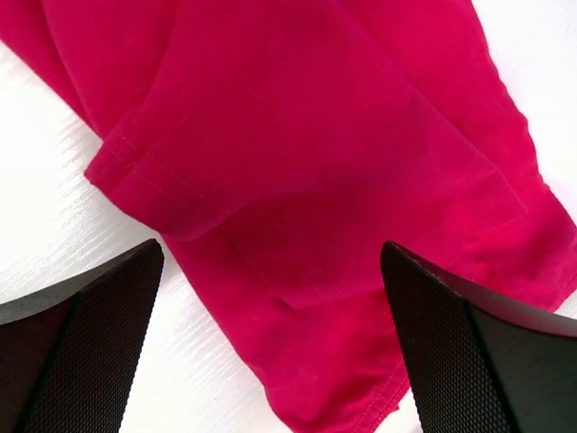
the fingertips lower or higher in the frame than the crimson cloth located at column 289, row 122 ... lower
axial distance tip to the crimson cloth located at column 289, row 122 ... 4 centimetres
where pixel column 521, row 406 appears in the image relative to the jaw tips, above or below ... below
